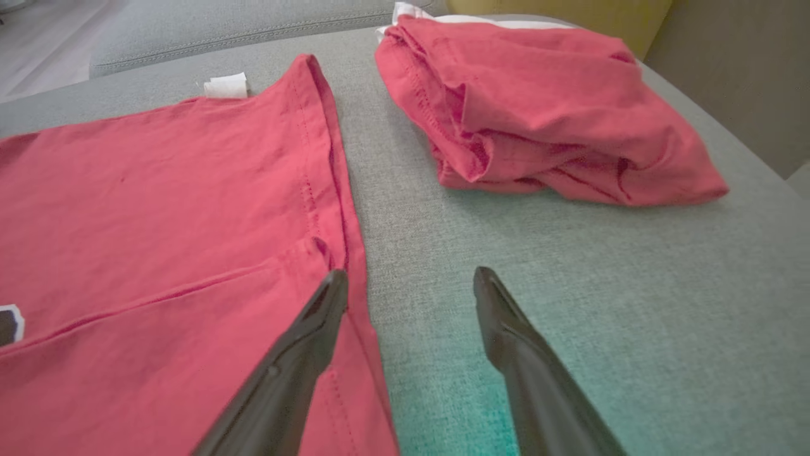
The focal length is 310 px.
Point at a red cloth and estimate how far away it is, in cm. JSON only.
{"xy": [529, 102], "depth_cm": 13.3}
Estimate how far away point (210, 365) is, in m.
0.114
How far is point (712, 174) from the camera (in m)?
0.147
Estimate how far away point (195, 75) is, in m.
0.243
